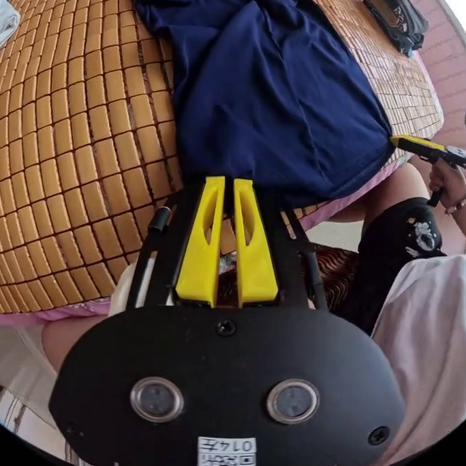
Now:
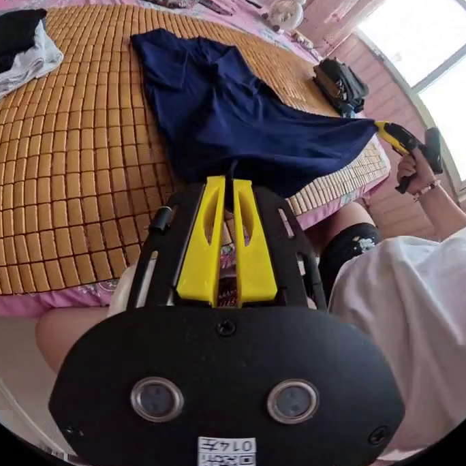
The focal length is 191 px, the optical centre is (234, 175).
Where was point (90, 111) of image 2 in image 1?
[48, 70]
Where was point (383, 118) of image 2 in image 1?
[437, 61]
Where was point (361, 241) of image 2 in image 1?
[417, 225]
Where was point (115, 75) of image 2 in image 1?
[83, 11]
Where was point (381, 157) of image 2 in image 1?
[436, 107]
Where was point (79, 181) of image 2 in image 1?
[41, 175]
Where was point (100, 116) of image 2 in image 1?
[61, 73]
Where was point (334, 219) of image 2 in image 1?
[385, 188]
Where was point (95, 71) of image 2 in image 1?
[59, 16]
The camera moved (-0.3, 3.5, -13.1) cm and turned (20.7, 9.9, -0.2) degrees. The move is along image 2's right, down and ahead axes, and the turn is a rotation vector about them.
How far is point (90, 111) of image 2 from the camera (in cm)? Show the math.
Match in image 1: (48, 70)
Lens distortion: too large to triangulate
Depth by eye ≈ 27.4 cm
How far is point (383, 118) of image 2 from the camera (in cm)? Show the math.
Match in image 1: (437, 61)
Lens distortion: too large to triangulate
Depth by eye ≈ 140.6 cm
